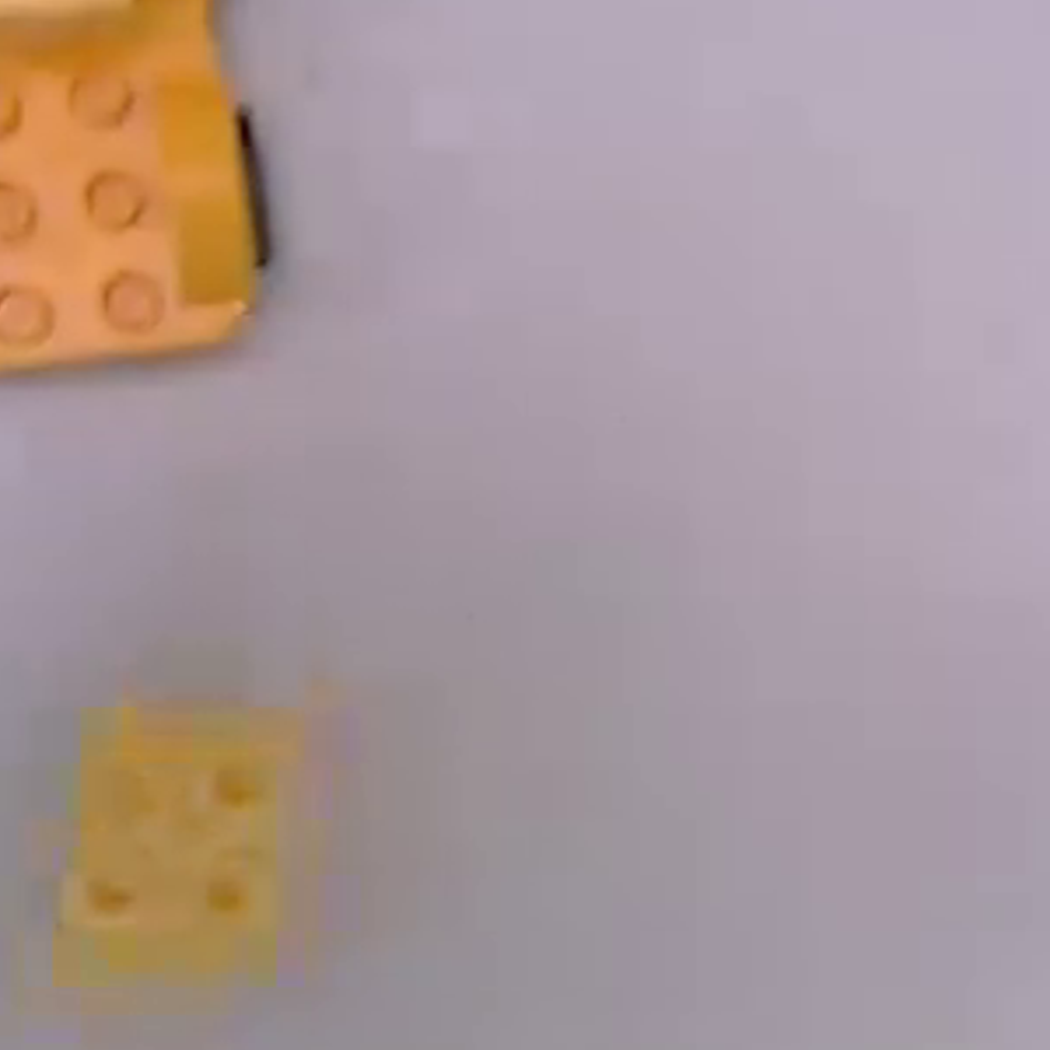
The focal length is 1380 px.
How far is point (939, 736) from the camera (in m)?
0.262
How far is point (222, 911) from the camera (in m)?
0.210
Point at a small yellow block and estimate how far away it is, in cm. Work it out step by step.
Pixel: (183, 859)
Endpoints: (172, 978), (184, 709)
Size in pixels = √((184 - 172)² + (978 - 709)²) = 269 px
Real size ≈ 4.0 cm
Depth = focal length · real size / size in pixels = 1380 · 4.0 / 269 = 20.5 cm
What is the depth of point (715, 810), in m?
0.250
